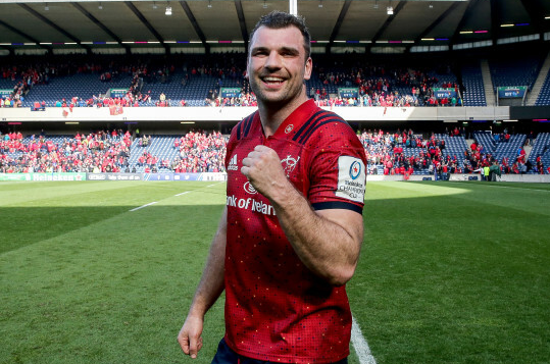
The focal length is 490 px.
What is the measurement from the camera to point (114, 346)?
14.3 feet

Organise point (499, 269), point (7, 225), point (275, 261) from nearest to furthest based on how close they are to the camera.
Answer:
point (275, 261), point (499, 269), point (7, 225)

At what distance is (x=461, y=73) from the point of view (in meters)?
49.3

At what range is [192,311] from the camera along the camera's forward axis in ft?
7.53

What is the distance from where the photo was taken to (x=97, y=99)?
158 feet

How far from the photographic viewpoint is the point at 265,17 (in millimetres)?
2043

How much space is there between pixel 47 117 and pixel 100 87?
6242 millimetres

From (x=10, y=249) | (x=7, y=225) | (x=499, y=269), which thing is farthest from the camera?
(x=7, y=225)

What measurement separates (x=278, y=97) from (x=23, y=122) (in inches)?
2117

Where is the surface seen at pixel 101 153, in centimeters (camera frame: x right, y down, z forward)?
(-1574, -260, 4462)

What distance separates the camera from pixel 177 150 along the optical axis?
45.7 metres

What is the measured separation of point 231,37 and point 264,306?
47.6 metres

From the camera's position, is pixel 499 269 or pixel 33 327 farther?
pixel 499 269

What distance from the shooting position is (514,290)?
6091 millimetres

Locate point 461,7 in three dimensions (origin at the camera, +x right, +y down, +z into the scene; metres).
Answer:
(14.73, -13.76, 37.94)

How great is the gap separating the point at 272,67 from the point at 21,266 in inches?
272

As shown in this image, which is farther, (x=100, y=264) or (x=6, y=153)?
(x=6, y=153)

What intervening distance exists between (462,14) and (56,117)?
3779 cm

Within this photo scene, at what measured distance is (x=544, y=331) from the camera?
4596mm

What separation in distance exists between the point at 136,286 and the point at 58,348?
81.3 inches

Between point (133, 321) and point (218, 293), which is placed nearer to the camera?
point (218, 293)

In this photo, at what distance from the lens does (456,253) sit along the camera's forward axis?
847 centimetres

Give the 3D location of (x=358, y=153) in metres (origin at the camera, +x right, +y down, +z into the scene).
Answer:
(0.32, -0.11, 1.85)
